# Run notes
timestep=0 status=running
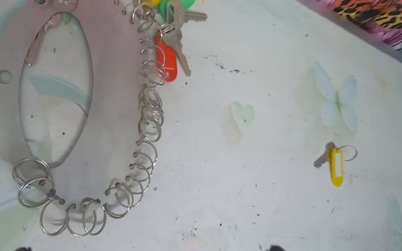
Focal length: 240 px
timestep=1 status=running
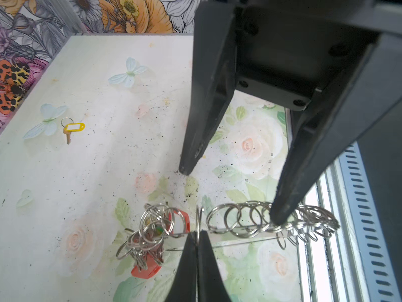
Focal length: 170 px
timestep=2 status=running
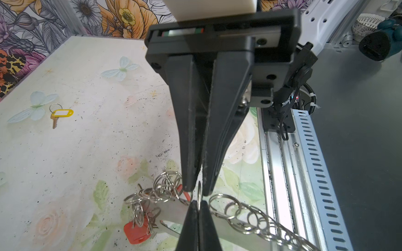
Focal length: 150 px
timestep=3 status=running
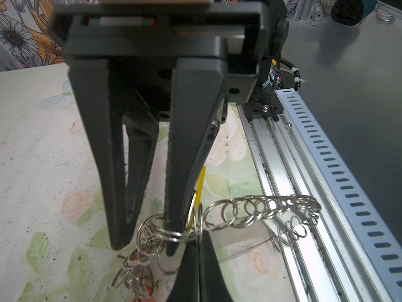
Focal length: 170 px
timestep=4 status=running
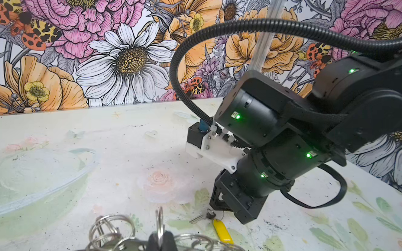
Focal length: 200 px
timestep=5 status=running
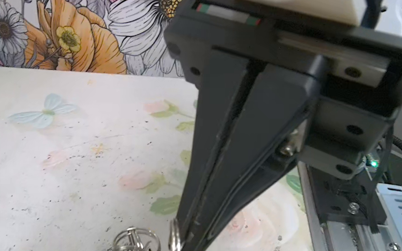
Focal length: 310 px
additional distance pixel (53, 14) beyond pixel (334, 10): 589 mm.
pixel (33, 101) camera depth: 571 mm.
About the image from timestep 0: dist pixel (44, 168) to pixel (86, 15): 123 mm.
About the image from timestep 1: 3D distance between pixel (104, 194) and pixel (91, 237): 72 mm.
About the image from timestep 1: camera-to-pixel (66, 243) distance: 311 mm.
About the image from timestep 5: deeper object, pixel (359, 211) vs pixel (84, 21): Pixel (84, 21).
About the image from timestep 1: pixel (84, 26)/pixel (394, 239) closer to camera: Pixel (394, 239).
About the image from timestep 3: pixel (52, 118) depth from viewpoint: 383 mm.
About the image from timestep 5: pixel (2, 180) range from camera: 393 mm.
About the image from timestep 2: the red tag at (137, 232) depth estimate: 265 mm.
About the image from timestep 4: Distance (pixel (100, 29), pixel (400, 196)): 864 mm.
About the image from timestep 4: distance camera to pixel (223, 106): 261 mm.
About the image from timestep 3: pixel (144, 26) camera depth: 68 mm.
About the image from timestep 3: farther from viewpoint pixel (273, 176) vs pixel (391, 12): Pixel (391, 12).
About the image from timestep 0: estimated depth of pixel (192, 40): 253 mm.
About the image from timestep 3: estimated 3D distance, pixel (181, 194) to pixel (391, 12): 846 mm.
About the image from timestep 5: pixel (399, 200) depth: 399 mm.
